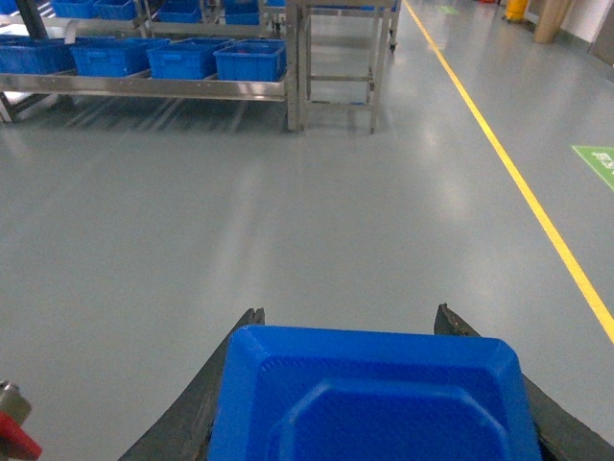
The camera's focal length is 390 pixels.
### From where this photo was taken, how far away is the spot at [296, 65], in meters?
~2.321 meters

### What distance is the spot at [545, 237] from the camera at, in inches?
~69.8 inches

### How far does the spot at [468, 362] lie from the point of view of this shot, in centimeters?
~6.3 centimeters

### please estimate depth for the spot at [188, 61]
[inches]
~89.2 inches

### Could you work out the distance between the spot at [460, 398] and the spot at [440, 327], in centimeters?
~5.2 centimeters

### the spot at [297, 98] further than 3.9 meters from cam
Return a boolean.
false

